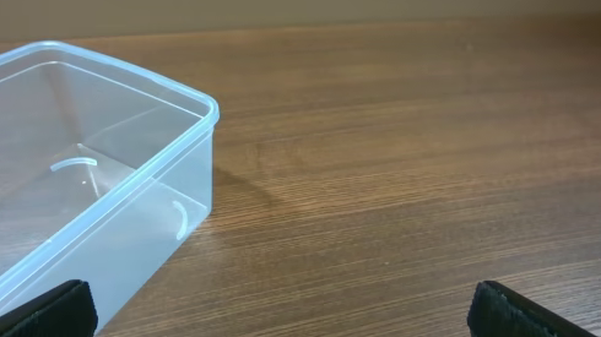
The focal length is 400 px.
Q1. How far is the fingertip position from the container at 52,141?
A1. ~33.7 cm

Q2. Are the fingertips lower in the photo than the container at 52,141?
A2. yes

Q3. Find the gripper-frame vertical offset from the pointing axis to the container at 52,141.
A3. 6.9 cm down

